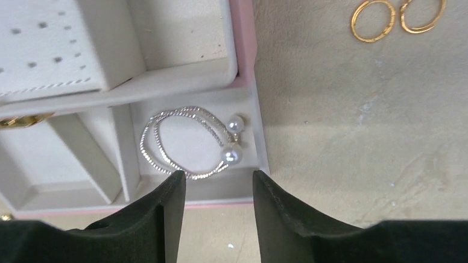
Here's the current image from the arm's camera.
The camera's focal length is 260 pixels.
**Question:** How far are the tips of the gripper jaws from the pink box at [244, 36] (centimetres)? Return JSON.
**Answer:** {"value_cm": 8.5}

